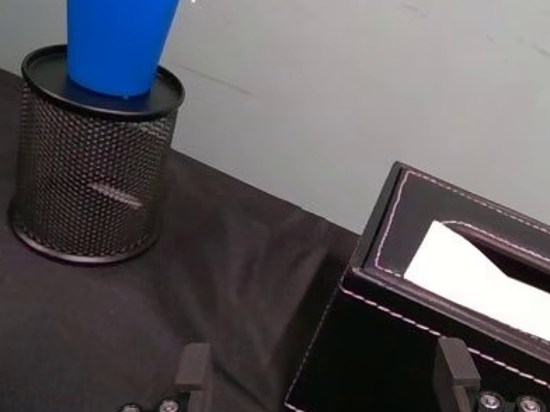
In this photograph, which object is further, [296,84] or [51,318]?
[296,84]

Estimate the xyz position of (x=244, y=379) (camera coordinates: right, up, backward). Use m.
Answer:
(-0.015, -0.086, -0.278)

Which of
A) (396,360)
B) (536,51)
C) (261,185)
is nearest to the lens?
(396,360)

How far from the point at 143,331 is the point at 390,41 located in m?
0.492

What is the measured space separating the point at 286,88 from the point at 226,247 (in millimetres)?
399

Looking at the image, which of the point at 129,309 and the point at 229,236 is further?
the point at 229,236

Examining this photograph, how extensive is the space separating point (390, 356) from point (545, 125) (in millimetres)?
514

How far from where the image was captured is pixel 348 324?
0.739 ft

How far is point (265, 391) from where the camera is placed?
276 mm

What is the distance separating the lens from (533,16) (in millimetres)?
589

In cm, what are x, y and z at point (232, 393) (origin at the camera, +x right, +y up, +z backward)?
(-2.0, -8.9, -26.8)

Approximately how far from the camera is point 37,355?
25.5cm

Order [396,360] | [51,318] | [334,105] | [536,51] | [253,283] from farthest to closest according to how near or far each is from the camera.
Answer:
[334,105]
[536,51]
[253,283]
[51,318]
[396,360]

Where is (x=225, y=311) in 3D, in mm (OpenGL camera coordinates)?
(-28, -59, -315)

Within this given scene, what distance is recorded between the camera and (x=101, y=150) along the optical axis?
0.272 meters

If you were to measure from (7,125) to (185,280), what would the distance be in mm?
196

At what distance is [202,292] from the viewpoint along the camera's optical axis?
323 mm

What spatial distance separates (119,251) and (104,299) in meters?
0.034

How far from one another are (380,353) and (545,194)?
1.757ft

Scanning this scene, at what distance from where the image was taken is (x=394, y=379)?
0.754ft

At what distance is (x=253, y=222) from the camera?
39.8cm

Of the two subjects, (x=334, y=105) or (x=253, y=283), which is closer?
(x=253, y=283)

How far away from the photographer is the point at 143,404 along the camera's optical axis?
0.821 ft
